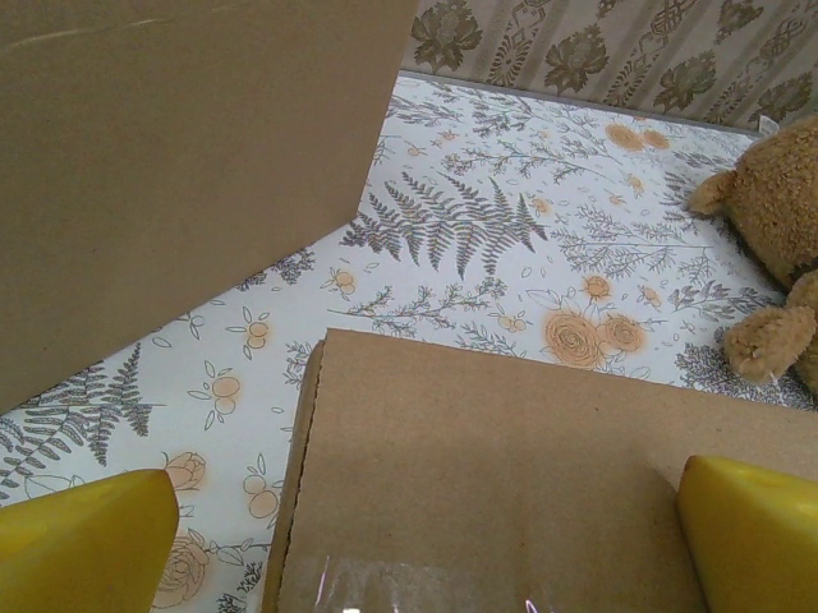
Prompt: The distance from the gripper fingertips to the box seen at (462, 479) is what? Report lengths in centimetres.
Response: 1.0

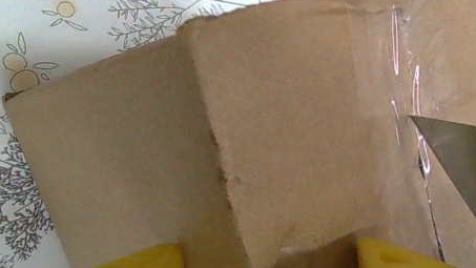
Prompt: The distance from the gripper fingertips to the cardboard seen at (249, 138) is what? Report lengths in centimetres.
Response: 3.6

